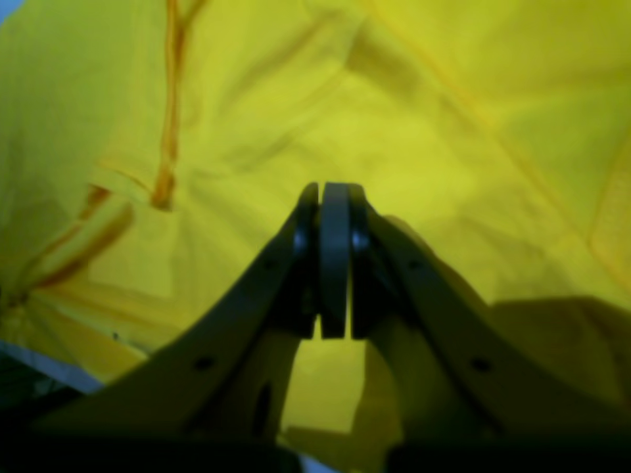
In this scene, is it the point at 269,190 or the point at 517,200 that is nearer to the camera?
the point at 517,200

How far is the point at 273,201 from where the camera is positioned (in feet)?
0.726

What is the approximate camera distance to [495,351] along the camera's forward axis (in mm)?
60

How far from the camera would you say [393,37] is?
16.8 centimetres

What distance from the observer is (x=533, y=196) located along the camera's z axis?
14.1cm

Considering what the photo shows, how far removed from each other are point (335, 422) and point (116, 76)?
1.061 feet

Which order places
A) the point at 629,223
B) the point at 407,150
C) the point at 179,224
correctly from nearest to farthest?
the point at 629,223
the point at 407,150
the point at 179,224

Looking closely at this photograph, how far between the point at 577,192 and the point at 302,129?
139 mm

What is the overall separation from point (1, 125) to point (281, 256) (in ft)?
1.817

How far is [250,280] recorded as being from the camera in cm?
8.0

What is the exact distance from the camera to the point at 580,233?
5.19 inches

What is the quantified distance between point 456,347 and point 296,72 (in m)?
0.187

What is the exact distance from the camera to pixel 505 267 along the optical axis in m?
0.148

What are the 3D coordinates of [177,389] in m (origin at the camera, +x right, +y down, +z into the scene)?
(-0.020, 0.023, 0.055)

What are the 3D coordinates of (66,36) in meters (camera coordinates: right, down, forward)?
(-0.238, -0.193, 0.362)

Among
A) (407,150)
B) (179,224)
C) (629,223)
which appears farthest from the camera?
(179,224)

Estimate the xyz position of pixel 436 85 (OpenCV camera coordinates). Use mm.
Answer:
(56, -69, 161)

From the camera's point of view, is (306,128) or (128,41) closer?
(306,128)

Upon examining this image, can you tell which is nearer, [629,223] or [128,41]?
[629,223]

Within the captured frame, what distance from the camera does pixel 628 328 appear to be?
0.406ft

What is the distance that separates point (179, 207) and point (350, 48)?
0.549 ft

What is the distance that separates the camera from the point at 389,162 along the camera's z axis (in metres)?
0.178

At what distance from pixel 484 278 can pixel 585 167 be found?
5.8cm
